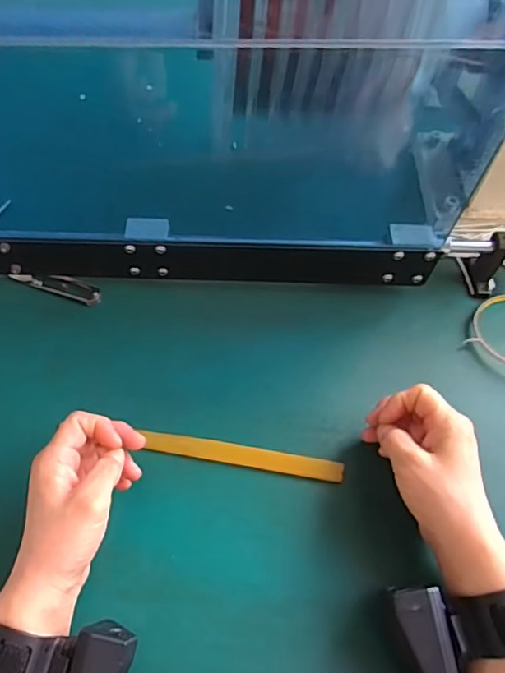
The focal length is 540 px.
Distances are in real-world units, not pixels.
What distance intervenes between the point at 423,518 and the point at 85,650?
0.230 metres

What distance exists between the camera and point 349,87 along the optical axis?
1.824 ft

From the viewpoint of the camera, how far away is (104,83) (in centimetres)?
69.6

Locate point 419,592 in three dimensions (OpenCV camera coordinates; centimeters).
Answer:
(10.2, 16.2, 33.4)

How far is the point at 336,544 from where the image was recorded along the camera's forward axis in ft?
1.294

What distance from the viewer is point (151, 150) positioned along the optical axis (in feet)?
2.086

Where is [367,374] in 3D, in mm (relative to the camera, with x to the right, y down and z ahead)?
(99, 38, 494)

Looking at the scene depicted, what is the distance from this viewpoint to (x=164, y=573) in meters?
0.372

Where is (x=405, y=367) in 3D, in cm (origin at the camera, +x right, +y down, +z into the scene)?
(13.3, 3.3, 50.0)

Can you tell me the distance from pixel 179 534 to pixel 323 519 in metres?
0.111

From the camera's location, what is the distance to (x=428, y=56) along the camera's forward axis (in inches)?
20.21

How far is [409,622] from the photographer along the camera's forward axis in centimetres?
32.8

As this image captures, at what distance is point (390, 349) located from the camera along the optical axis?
50.8 cm

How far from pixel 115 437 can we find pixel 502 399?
1.101 ft

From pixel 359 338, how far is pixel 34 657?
0.366 meters

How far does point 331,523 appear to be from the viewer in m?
0.406

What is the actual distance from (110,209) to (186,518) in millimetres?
362
